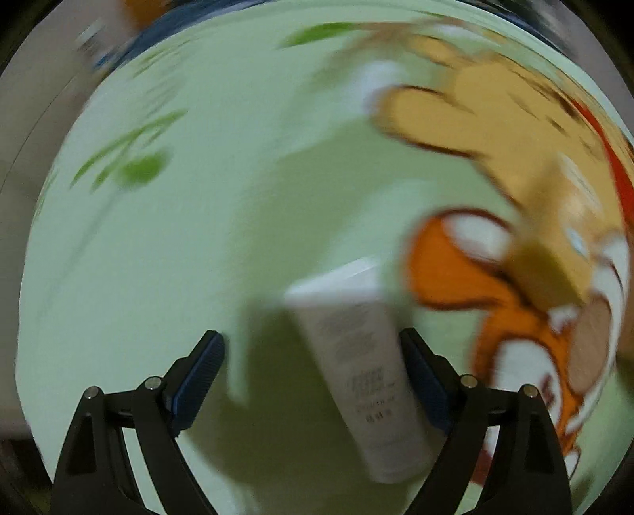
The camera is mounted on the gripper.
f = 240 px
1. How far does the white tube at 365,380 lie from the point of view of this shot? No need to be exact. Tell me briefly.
Approximately 10 centimetres.
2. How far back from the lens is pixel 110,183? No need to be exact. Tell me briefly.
The camera is 16 centimetres from pixel 110,183.
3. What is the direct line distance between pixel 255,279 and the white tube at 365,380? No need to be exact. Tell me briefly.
Estimated: 7 centimetres.
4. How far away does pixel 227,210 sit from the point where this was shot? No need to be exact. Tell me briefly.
Roughly 13 centimetres.
